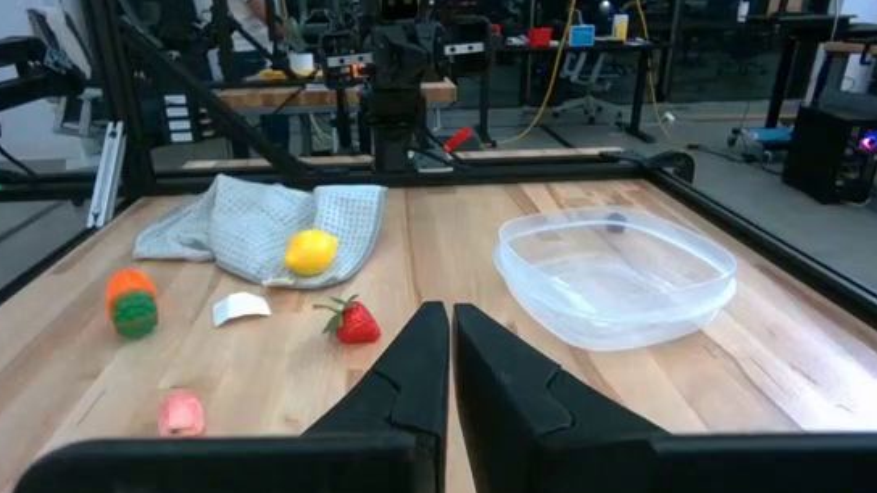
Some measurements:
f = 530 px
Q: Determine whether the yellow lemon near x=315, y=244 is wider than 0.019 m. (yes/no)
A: Yes
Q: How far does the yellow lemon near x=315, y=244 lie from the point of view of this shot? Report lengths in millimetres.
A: 493 mm
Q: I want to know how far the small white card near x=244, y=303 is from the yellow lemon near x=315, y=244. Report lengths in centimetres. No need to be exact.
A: 9 cm
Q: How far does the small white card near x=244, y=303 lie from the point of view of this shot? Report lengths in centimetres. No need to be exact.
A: 45 cm
